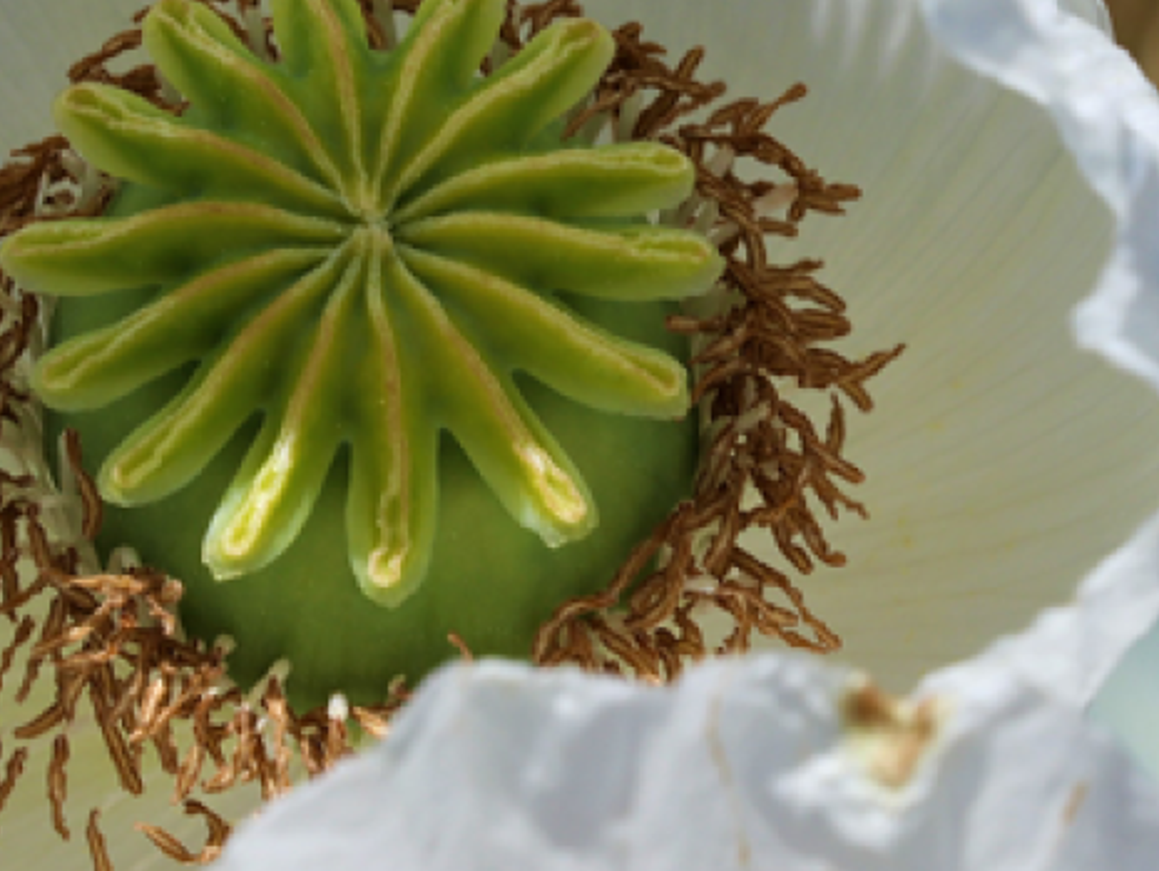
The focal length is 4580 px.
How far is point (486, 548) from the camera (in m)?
0.158
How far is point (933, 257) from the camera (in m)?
0.162
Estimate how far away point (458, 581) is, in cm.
15.7
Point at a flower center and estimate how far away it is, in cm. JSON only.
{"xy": [359, 354], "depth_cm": 15.9}
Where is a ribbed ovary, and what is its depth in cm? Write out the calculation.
Position in the image: (364, 265)
Opposite edges: (8, 272), (707, 247)
Apparent size = √((707 - 8)² + (272 - 247)²) = 699 px
True size ≈ 2.5 cm
Distance = focal length × true size / apparent size = 4580 × 2.5 / 699 = 16.4 cm
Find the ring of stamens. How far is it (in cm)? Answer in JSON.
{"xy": [128, 625], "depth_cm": 15.9}
